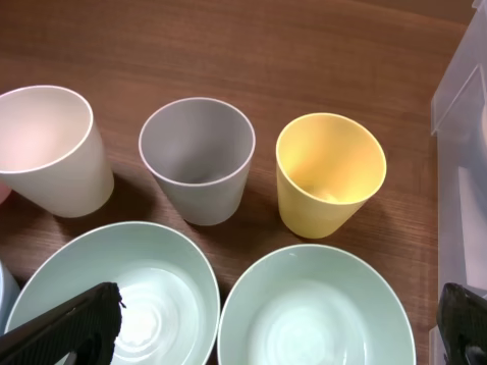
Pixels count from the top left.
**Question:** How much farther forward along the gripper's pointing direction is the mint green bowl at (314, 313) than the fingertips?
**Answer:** I'd say 0.110 m.

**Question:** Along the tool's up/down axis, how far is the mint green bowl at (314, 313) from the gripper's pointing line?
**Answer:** Just 0.126 m down.

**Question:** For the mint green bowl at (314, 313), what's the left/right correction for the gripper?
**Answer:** For the mint green bowl at (314, 313): 0.025 m to the right.

